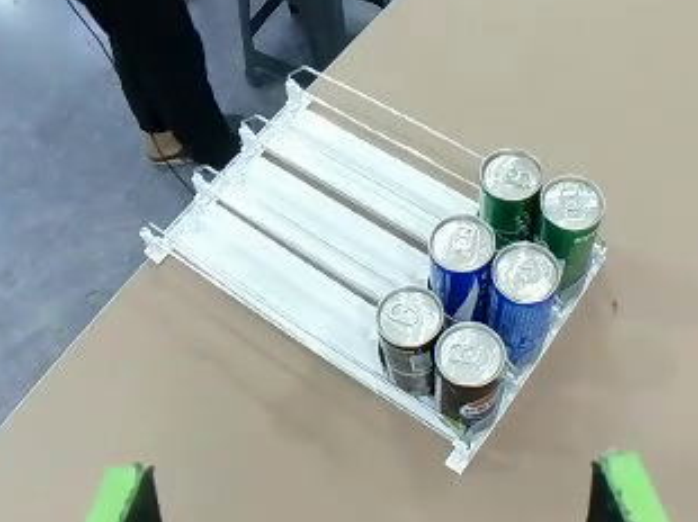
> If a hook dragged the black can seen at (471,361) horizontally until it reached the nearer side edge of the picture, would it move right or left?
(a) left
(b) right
(b) right
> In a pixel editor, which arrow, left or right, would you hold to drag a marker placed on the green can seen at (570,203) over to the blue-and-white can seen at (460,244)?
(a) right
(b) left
(b) left
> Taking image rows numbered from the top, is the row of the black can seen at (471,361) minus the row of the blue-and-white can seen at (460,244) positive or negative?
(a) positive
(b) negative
(a) positive
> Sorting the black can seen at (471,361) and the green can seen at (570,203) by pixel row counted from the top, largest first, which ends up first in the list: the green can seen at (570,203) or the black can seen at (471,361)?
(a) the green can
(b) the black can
(b) the black can
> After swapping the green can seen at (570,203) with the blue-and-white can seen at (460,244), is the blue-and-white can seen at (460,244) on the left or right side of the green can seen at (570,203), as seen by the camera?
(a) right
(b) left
(a) right
